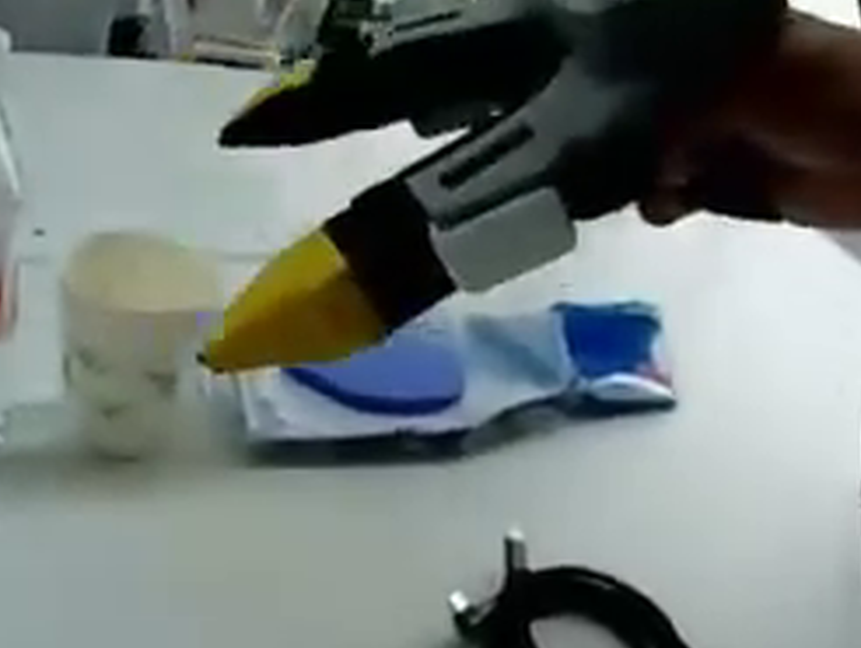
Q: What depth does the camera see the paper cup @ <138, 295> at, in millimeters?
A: 302 millimeters
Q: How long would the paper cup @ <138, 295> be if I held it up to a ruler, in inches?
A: 3.9 inches
